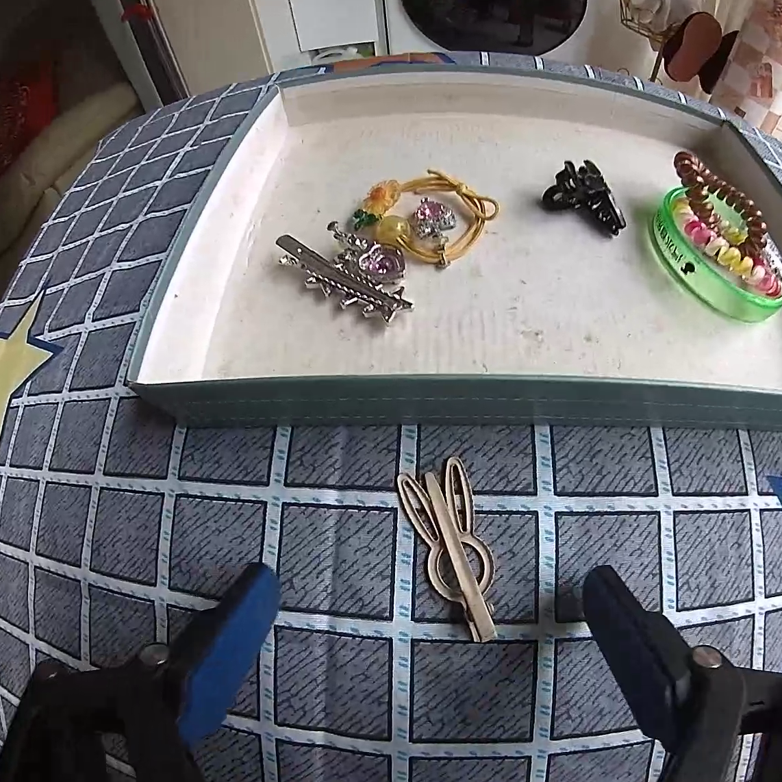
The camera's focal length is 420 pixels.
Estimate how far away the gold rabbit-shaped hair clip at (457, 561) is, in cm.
12.8
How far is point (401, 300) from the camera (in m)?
0.14
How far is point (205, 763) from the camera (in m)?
0.10
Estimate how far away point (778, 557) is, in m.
0.12
